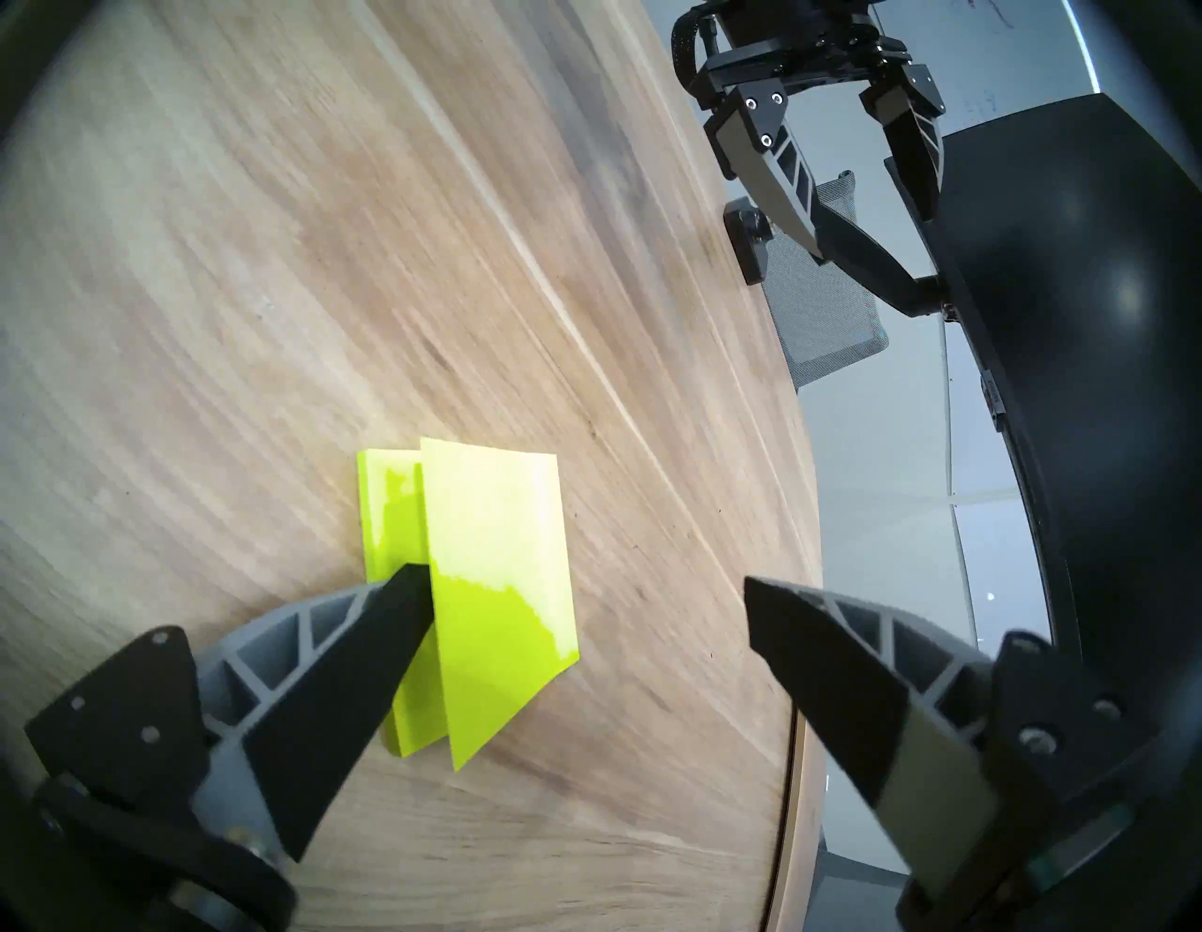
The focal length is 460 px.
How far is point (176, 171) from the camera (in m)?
0.08
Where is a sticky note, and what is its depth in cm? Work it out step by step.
Location: (494, 509)
Edges: (484, 447), (515, 714)
Apparent size = √((515 − 484)² + (714 − 447)²) = 269 px
Physical size ≈ 8.2 cm
Distance from the camera = focal length × physical size / apparent size = 460 × 8.2 / 269 = 14.0 cm
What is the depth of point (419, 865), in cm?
10.2
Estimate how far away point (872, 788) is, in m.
0.06
